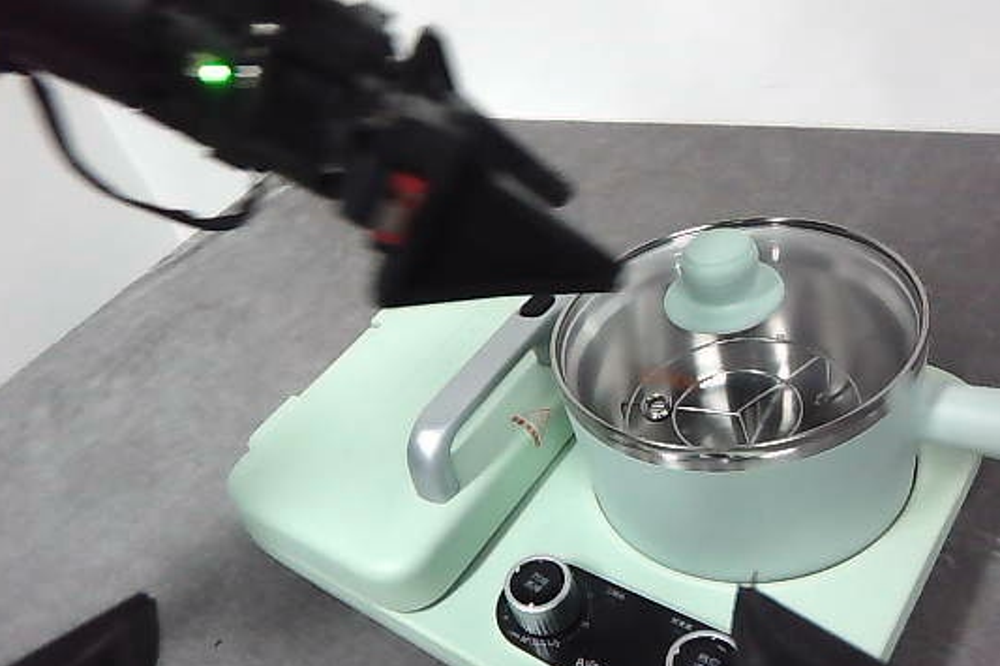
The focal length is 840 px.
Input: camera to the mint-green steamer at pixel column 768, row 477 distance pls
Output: 33.3 cm
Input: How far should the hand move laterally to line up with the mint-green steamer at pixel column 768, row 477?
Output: Right: 12.7 cm
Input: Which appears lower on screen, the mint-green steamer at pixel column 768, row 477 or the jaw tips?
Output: The jaw tips
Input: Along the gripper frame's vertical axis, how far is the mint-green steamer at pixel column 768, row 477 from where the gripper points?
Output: Down: 7.1 cm
